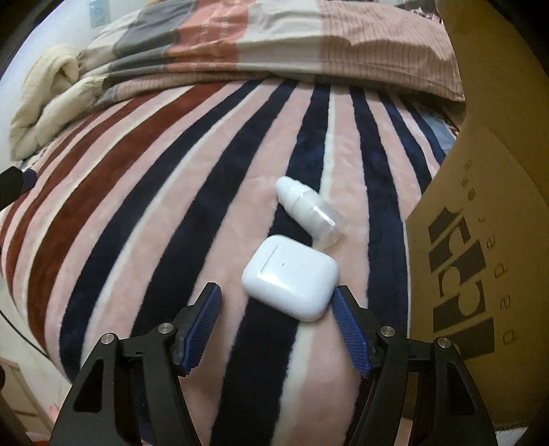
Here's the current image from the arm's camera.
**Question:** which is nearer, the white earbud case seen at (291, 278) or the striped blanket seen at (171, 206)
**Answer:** The white earbud case is in front.

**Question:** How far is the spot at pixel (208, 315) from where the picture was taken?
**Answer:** About 9.5 cm.

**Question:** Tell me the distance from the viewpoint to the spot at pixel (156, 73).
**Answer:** Roughly 31.3 cm from the viewpoint.

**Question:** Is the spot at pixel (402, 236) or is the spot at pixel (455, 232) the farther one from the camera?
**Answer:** That would be the spot at pixel (402, 236).

